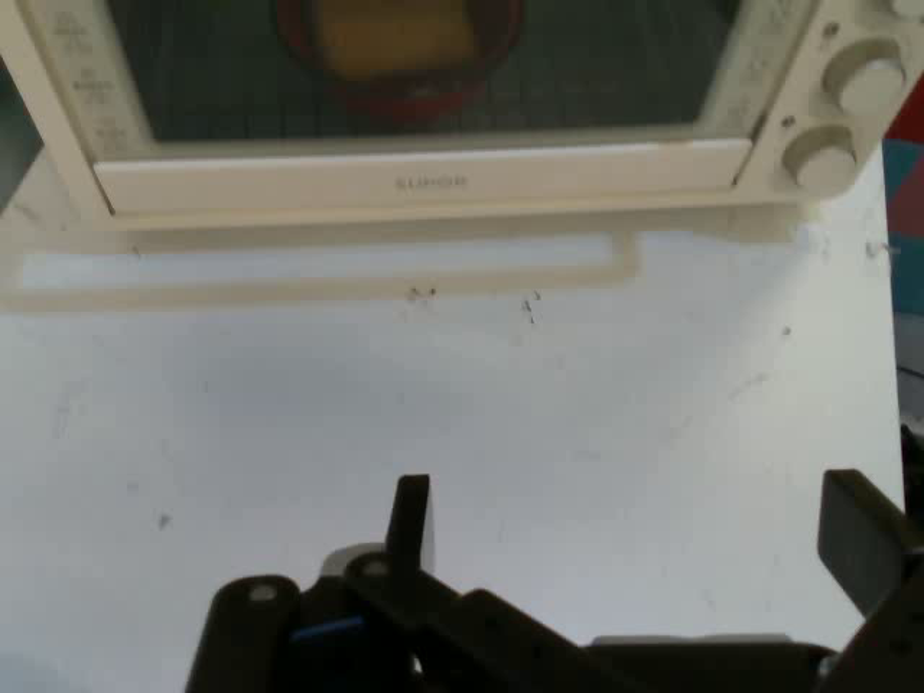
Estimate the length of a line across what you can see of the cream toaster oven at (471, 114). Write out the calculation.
Physical size ≈ 47.8 cm
Endpoints: (32, 114), (894, 114)
Size in the image = 894 - 32 = 862 px
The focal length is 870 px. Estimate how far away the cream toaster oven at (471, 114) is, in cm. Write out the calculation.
Depth = focal length × physical size / size in the image = 870 × 47.8 / 862 = 48.2 cm
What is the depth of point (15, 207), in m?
0.595
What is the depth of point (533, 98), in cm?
49.8
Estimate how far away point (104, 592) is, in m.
0.462
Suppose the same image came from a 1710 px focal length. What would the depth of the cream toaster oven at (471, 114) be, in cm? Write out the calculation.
Depth = focal length × physical size / size in the image = 1710 × 47.8 / 862 = 94.8 cm
